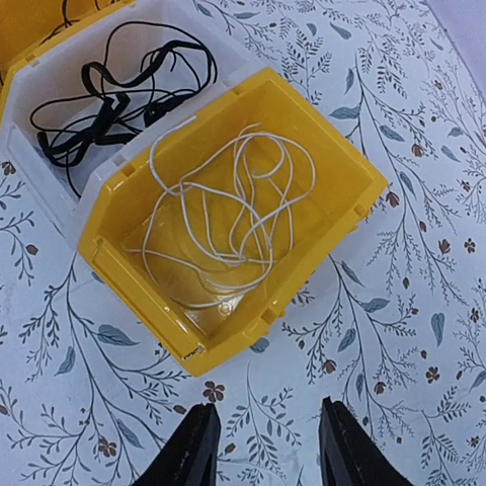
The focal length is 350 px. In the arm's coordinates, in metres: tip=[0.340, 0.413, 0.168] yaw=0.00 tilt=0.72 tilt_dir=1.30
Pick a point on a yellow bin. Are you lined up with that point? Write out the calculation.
Yellow bin: at (204, 338)
Where the gripper would land if it went straight down: (217, 363)
Error right in the image: about -0.012 m
Error up in the image: about 0.020 m
Image right, in the arm's axes = (cos(yaw), sin(yaw)) = (cos(0.00), sin(0.00)) = (1.000, 0.000)
Image up, in the arm's axes = (-sin(yaw), cos(yaw)) = (0.000, 1.000)
Move = error right * image right + error up * image up = -0.012 * (1.000, 0.000) + 0.020 * (0.000, 1.000) = (-0.012, 0.020) m
Target = tip + move = (0.340, 0.413) + (-0.012, 0.020) = (0.328, 0.433) m
Length of the move = sqrt((-0.012)^2 + 0.020^2) = 0.023 m
Lined up (within 0.02 m)? 0.023 >= 0.02, so no
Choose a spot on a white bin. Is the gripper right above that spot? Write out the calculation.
White bin: at (53, 76)
Where the gripper would land if it went straight down: (217, 363)
Error right in the image: about -0.135 m
Error up in the image: about 0.200 m
Image right, in the arm's axes = (cos(yaw), sin(yaw)) = (cos(0.00), sin(0.00)) = (1.000, 0.000)
Image up, in the arm's axes = (-sin(yaw), cos(yaw)) = (0.000, 1.000)
Move = error right * image right + error up * image up = -0.135 * (1.000, 0.000) + 0.200 * (0.000, 1.000) = (-0.135, 0.200) m
Target = tip + move = (0.340, 0.413) + (-0.135, 0.200) = (0.205, 0.613) m
Length of the move = sqrt((-0.135)^2 + 0.200^2) = 0.241 m
Lined up (within 0.02 m)? 0.241 >= 0.02, so no
